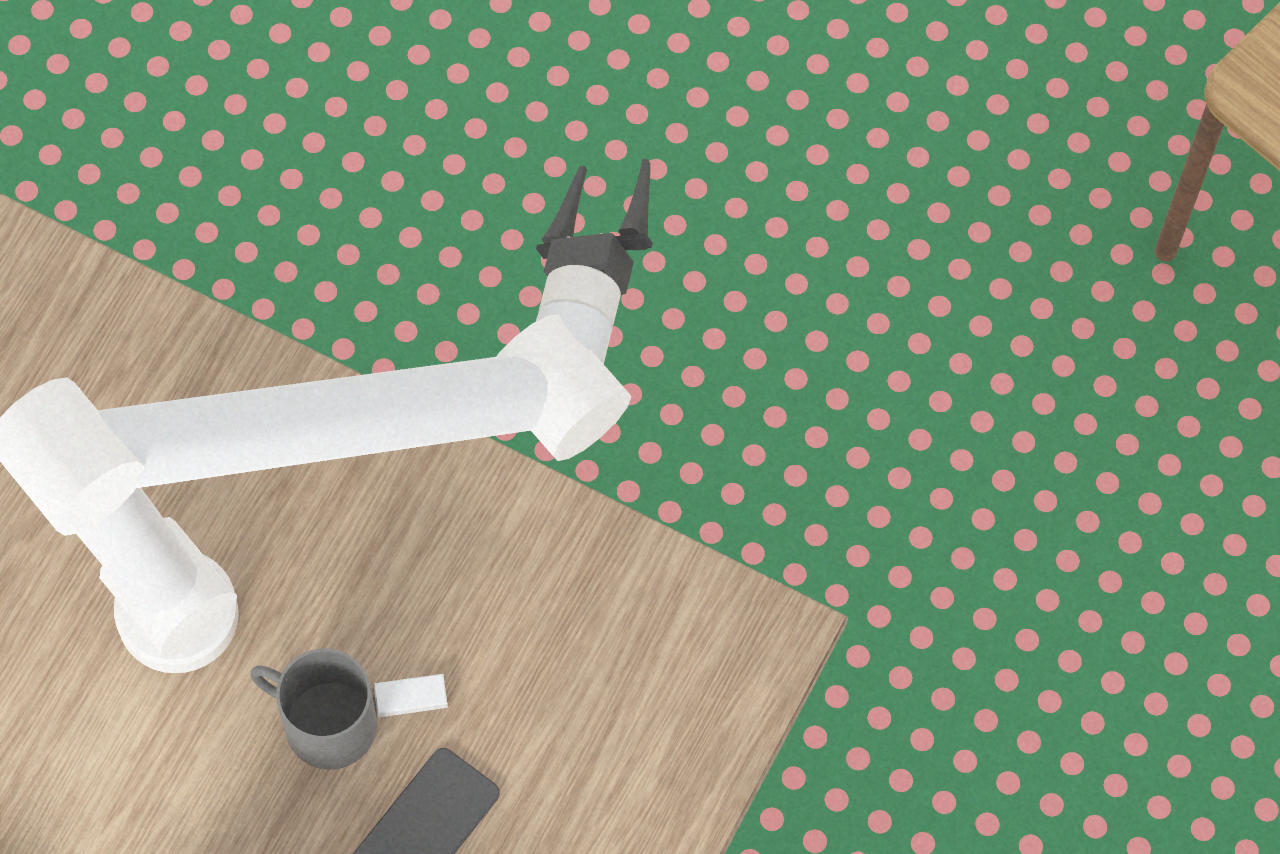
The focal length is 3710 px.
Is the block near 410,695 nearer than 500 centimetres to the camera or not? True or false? True
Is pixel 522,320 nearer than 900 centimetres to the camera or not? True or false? True
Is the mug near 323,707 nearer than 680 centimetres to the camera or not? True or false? True
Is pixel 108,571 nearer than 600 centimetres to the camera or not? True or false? True
